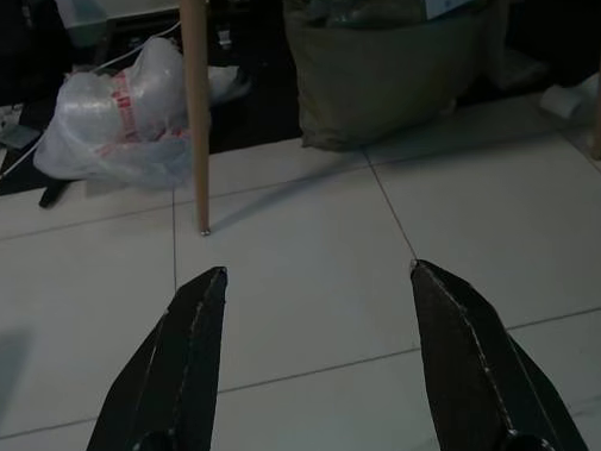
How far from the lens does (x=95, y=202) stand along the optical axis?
47.88 inches

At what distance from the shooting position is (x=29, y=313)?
3.281 ft

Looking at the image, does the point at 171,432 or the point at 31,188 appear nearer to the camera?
the point at 171,432

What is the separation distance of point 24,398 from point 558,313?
3.307ft

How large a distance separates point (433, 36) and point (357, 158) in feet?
1.15

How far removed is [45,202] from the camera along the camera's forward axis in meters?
1.21

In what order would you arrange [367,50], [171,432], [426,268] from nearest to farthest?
[171,432], [426,268], [367,50]

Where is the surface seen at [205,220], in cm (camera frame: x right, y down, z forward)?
(-21.7, -1.1, 109.2)

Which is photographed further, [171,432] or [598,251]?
[598,251]

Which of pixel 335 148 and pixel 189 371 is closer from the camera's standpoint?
pixel 189 371

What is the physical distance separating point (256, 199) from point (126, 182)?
333 mm

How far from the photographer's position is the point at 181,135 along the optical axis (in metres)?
1.25

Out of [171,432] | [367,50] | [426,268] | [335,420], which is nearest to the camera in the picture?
[171,432]

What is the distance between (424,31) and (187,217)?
673mm

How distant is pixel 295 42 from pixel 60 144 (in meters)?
0.62

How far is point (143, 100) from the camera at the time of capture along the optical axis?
1161 mm

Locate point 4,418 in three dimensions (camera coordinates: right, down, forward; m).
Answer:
(-0.540, 0.352, 0.859)

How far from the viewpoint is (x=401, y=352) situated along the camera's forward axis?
88.8 centimetres

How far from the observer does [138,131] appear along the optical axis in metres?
1.19

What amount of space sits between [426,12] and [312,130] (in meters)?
0.39

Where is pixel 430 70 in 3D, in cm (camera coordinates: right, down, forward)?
(29.0, -34.7, 108.9)

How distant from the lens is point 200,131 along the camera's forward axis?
37.68 inches

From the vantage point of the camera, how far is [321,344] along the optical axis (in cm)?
90.9
